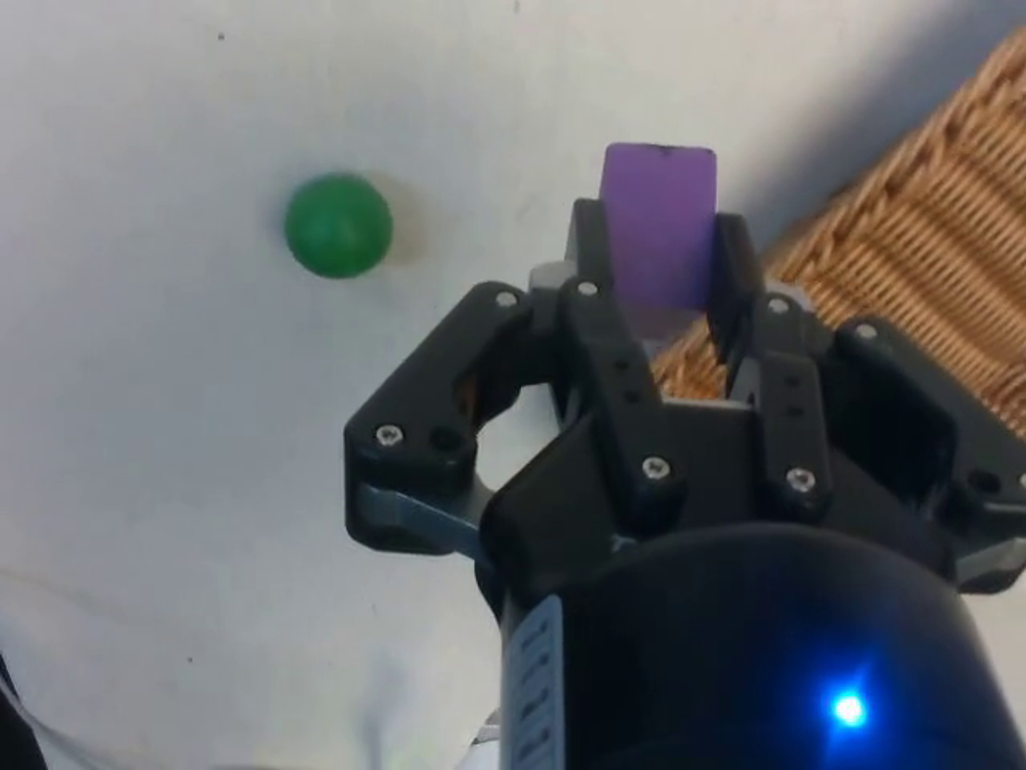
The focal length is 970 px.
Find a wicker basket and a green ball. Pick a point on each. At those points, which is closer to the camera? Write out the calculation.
Wicker basket: pixel (917, 247), depth ≈ 43.2 cm
Green ball: pixel (340, 217), depth ≈ 39.2 cm
Comparison: 39.2 < 43.2
Answer: green ball
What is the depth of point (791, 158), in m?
0.414
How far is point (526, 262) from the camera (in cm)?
44.6
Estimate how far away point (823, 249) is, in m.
0.371
